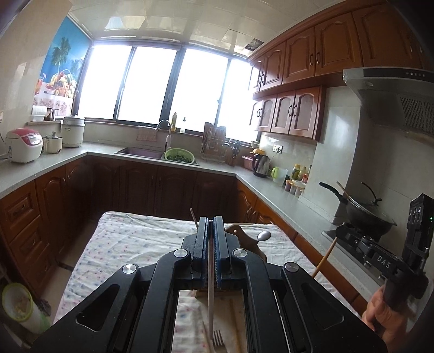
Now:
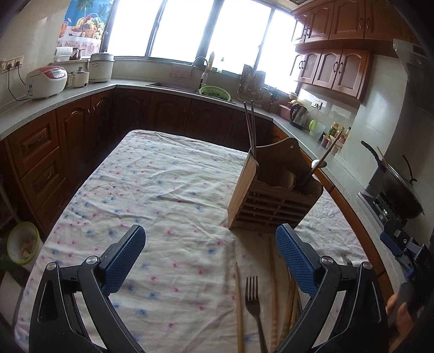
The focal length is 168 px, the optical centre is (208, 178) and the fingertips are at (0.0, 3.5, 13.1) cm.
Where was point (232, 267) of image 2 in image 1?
[200, 325]
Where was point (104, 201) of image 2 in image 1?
[95, 283]
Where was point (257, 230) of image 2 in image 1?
[219, 295]
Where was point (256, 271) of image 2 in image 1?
[220, 326]
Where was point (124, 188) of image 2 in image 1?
[109, 272]
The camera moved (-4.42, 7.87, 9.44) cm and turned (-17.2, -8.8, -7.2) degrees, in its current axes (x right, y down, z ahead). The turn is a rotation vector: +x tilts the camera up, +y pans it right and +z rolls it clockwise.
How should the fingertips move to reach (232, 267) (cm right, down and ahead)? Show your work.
In image 1: (200, 325)
Lens distortion: too large to triangulate
Estimated depth ≈ 23.9 cm
Right of the camera ≈ 3.9 cm
Down from the camera ≈ 14.4 cm
From the fingertips = (right, down, depth) - fingertips = (3.9, 14.4, 23.9) - (0.0, 3.5, 13.1) = (3.9, 10.9, 10.8) cm
Would the fingertips close on that exact spot? no
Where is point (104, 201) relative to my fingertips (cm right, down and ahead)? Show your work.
In image 1: (95, 283)
Lens distortion: too large to triangulate
Estimated depth ≈ 27.4 cm
Right of the camera ≈ -19.9 cm
Down from the camera ≈ 4.4 cm
From the fingertips = (right, down, depth) - fingertips = (-19.9, 4.4, 27.4) - (0.0, 3.5, 13.1) = (-19.9, 0.9, 14.3) cm
Would the fingertips close on that exact spot? no
